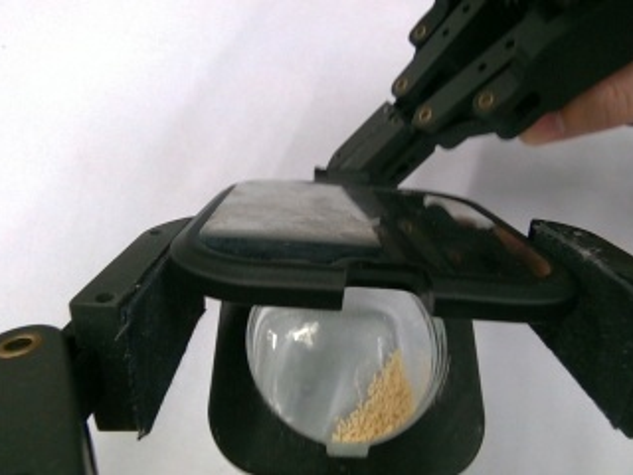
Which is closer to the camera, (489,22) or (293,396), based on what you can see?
(293,396)

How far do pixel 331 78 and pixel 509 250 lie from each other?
222 mm

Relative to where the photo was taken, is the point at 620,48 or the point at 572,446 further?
the point at 572,446

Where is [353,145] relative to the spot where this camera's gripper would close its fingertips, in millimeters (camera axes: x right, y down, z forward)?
(4, -39, 63)

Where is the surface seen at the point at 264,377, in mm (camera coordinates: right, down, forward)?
(-12, 32, 98)

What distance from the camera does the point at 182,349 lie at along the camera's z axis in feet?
0.299

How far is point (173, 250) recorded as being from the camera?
7.9 centimetres

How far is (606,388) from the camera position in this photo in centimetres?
7.5

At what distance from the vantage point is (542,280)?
0.246ft

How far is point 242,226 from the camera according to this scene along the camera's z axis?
0.274 feet

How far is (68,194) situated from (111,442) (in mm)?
130

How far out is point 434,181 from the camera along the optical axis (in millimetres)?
244

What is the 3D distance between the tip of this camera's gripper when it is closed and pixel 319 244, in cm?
3.4

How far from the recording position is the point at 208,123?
0.841 feet

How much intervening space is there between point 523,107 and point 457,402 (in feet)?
0.322

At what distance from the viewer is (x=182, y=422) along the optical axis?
0.184 m

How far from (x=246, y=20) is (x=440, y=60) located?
0.190 meters

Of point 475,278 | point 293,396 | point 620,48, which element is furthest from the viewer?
point 620,48

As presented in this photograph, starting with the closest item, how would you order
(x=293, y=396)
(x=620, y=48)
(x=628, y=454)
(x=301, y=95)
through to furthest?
(x=293, y=396)
(x=620, y=48)
(x=628, y=454)
(x=301, y=95)

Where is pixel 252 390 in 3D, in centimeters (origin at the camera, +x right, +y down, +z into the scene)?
(-1.5, 3.5, 9.8)

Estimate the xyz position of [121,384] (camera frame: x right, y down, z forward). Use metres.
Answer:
(-0.032, 0.024, 0.070)

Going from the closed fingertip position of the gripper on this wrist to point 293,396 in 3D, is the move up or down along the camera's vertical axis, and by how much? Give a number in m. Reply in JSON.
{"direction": "down", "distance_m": 0.034}

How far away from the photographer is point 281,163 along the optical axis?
246 mm

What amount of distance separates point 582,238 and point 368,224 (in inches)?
1.68

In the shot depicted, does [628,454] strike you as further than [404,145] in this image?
Yes

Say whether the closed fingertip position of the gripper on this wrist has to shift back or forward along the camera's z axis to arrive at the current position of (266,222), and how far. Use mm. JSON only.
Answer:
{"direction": "back", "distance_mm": 26}

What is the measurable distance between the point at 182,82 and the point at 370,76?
4.72 inches
